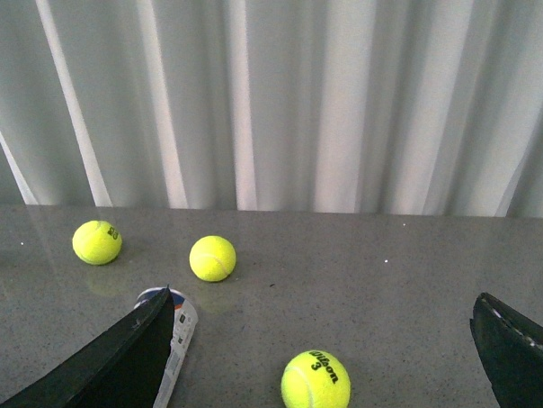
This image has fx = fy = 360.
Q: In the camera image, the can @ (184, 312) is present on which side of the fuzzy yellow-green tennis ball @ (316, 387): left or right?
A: left
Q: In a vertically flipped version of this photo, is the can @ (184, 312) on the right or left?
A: left
